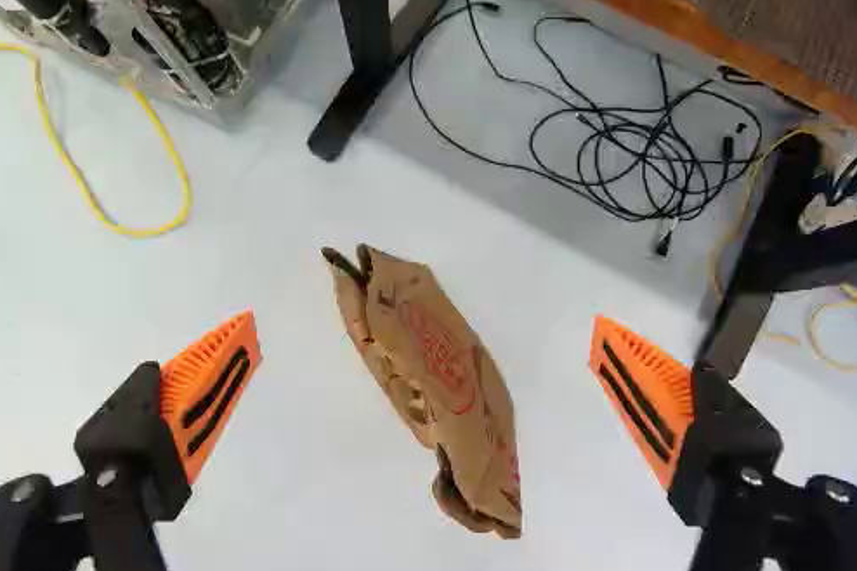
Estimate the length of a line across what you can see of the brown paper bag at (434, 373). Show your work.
Real size ≈ 34.7 cm
Edges: (367, 247), (519, 533)
Size in pixels = √((519 − 367)² + (533 − 247)²) = 324 px
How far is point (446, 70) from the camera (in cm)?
93.4
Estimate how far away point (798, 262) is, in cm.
68.1
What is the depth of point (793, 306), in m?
0.823
